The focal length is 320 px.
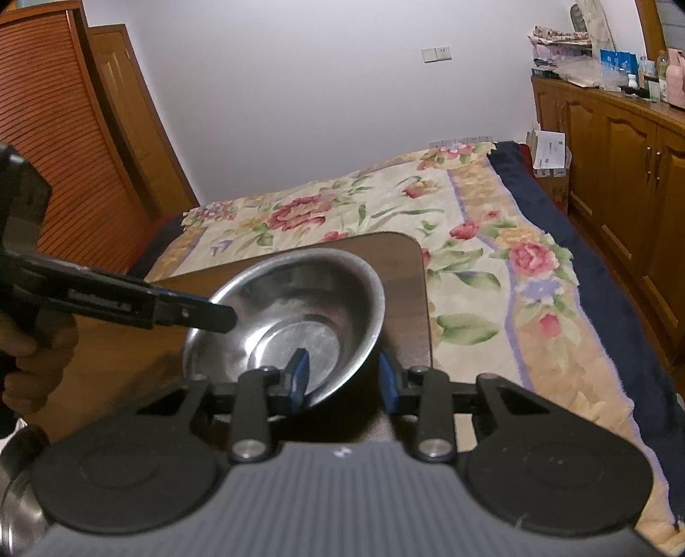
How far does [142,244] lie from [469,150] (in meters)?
1.43

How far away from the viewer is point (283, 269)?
21.5 centimetres

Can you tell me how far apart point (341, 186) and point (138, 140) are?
158.8cm

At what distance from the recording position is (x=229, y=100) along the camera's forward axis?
180.6cm

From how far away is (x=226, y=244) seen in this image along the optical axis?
1.10 metres

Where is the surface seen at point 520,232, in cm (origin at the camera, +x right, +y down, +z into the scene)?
(42.1, -11.6, 66.6)

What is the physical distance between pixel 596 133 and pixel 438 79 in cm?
101.9

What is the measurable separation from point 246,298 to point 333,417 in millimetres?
101

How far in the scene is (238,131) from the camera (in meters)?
1.95

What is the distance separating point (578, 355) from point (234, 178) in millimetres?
2337

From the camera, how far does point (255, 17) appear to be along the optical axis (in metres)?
1.42

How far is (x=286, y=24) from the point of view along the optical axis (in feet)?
4.76

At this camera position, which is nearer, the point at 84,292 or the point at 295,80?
the point at 84,292

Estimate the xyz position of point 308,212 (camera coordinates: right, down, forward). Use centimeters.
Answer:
(-12.7, -24.5, 110.4)

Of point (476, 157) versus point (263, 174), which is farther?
point (263, 174)

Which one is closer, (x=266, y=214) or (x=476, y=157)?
(x=476, y=157)

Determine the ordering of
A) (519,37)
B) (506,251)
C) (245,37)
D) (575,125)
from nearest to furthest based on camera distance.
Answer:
(506,251)
(575,125)
(519,37)
(245,37)

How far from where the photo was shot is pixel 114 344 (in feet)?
0.98

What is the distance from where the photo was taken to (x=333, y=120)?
1852mm

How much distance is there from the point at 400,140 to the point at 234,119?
114.1cm

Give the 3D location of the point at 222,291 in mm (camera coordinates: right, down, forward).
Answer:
(-84, 7, 208)

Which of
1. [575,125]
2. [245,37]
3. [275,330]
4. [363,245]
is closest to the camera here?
[275,330]

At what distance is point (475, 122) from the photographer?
67.86 inches
